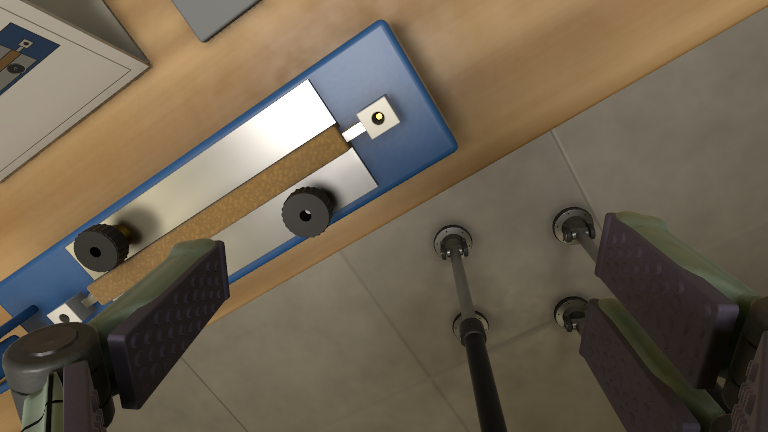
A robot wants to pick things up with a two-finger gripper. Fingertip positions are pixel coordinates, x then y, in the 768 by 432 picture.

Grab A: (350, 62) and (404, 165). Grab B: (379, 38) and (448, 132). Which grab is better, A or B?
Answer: A

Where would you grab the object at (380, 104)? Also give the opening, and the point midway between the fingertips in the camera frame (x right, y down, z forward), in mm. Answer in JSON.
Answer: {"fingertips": [[349, 134], [410, 94]], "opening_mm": 41, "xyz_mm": [-3, -56, 261]}

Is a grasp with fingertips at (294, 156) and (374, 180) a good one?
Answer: No

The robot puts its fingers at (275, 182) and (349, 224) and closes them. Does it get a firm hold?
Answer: Yes

